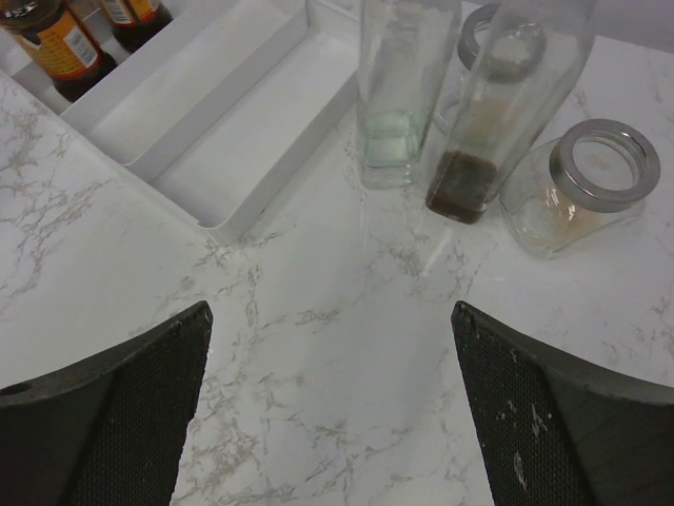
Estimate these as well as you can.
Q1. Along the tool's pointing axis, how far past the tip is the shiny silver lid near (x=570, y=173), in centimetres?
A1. About 14.3 centimetres, forward only.

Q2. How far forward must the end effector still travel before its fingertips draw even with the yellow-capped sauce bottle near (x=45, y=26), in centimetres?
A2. Approximately 29.3 centimetres.

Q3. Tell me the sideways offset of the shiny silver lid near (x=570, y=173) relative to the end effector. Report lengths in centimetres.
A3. Best guess: 16.5 centimetres to the right.

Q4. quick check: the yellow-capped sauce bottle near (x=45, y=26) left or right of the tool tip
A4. Left, judging by the image.

